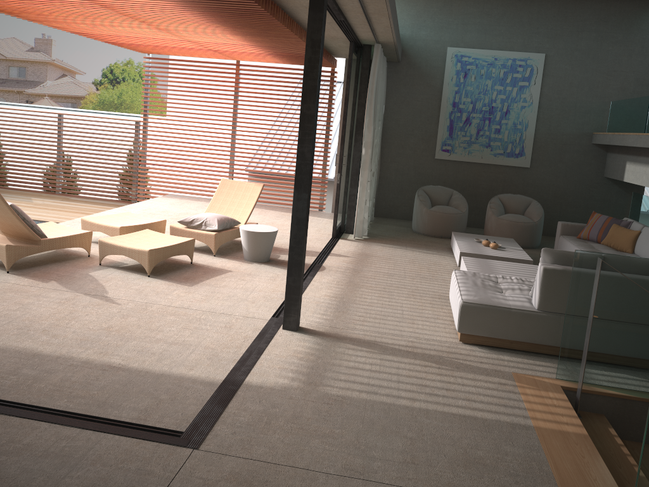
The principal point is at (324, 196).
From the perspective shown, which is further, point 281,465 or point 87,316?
point 87,316

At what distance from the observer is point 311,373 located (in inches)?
153

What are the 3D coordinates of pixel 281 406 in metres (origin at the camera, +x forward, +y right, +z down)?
(3.40, -0.26, 1.27)

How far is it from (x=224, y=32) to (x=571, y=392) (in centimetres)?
577

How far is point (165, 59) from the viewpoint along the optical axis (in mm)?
11220

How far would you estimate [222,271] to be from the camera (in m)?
6.26

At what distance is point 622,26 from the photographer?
980 centimetres

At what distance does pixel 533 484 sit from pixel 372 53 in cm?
776

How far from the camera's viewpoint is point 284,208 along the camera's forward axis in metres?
10.9

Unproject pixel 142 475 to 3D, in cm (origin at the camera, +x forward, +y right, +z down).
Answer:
(264, -86, 132)

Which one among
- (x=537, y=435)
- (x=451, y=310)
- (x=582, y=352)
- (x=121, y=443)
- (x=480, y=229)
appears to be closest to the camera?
(x=121, y=443)

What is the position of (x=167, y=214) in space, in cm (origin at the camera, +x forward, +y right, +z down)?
(933, -262, 29)

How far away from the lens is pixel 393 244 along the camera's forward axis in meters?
8.42

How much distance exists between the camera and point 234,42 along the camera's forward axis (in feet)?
27.0

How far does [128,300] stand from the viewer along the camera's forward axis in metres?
5.06

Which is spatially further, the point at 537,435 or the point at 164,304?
the point at 164,304

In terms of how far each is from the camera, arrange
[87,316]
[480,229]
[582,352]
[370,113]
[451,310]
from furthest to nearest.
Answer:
[480,229] > [370,113] > [451,310] > [87,316] > [582,352]

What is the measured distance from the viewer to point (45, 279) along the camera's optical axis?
5410 millimetres

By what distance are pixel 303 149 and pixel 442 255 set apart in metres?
4.15

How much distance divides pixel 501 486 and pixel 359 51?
22.5 feet

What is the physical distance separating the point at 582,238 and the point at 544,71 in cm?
359

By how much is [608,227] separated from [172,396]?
649 centimetres

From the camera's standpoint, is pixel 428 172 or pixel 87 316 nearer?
pixel 87 316
